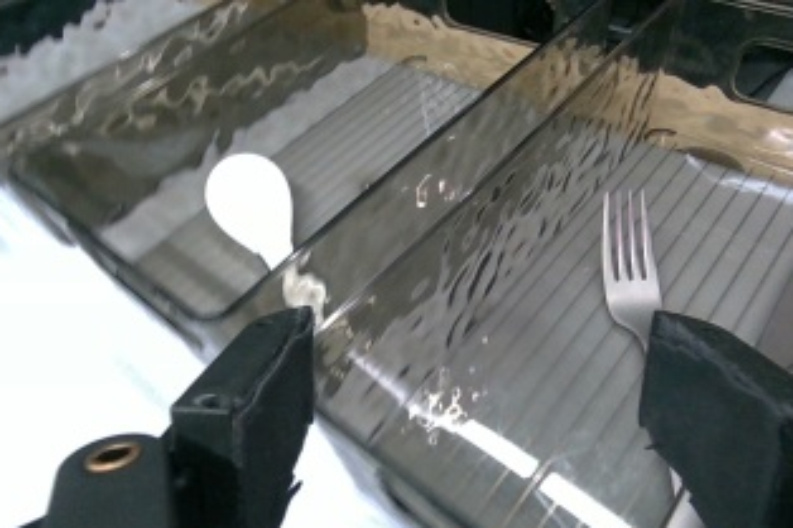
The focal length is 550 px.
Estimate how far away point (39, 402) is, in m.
0.251
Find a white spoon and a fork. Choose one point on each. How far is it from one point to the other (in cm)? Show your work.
White spoon: at (248, 190), depth ≈ 29.7 cm
Fork: at (630, 271), depth ≈ 25.2 cm
Difference across the image ≈ 19.5 cm
Depth difference = 29.7 - 25.2 = 4.5 cm
Total distance = sqrt(difference across the image^2 + depth difference^2) = sqrt(19.5^2 + 4.5^2) = 20.0 cm
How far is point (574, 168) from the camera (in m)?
0.254
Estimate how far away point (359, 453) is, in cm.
15.0
